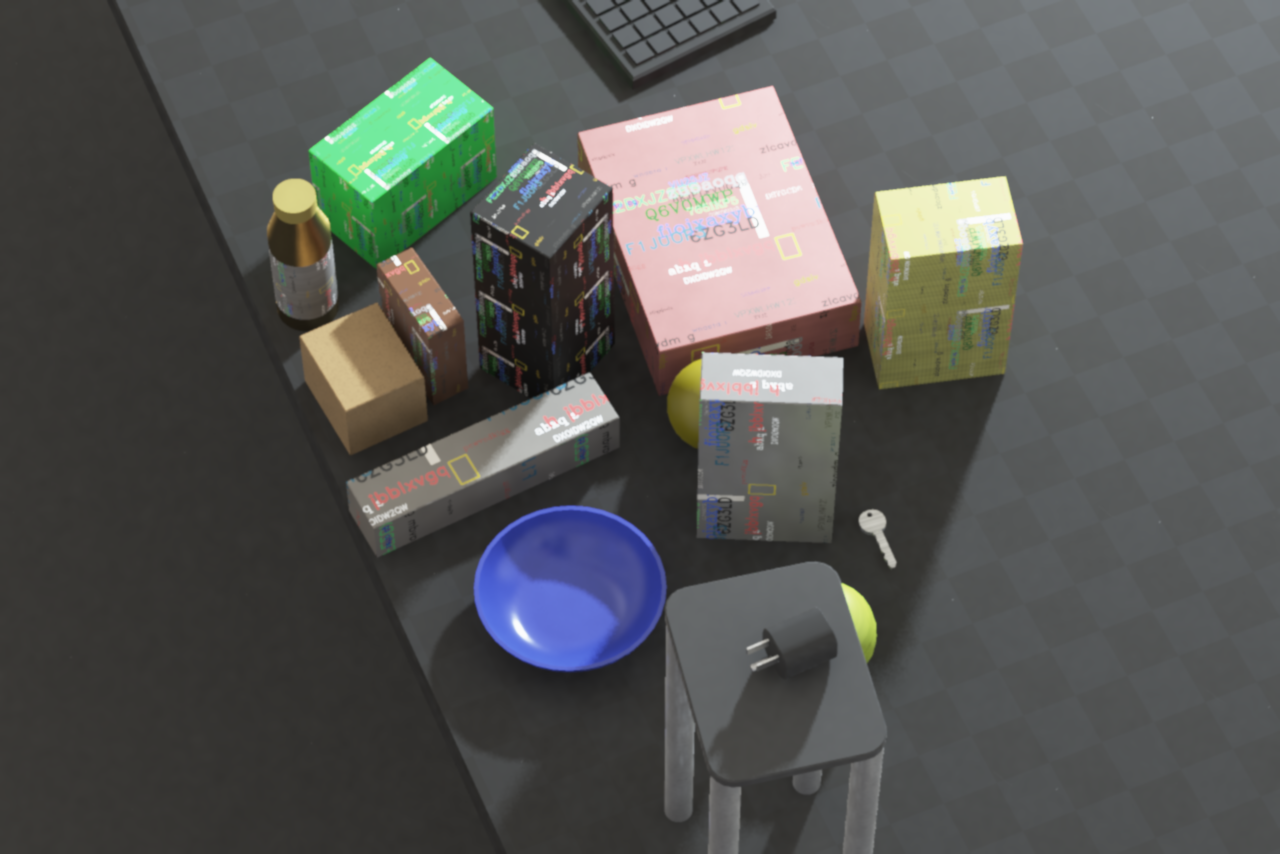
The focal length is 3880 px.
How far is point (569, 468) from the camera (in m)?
2.743
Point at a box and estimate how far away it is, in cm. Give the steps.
Location: (404, 162)
Endpoints: (329, 221), (485, 102)
Span in pixels = sqrt((485 - 329)^2 + (221 - 102)^2) = 196 px
Physical span: about 14.4 cm
Distance from the camera = focal length * physical span / span in pixels = 3880 * 14.4 / 196 = 285.1 cm
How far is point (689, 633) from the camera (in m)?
2.366
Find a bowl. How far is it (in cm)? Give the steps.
Location: (570, 588)
Endpoints: (474, 589), (665, 589)
Span in pixels = 665 - 474 = 191 px
Physical span: about 13.1 cm
Distance from the camera = focal length * physical span / span in pixels = 3880 * 13.1 / 191 = 266.1 cm
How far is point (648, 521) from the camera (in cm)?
272.2
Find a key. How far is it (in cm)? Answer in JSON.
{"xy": [877, 530], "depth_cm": 271.3}
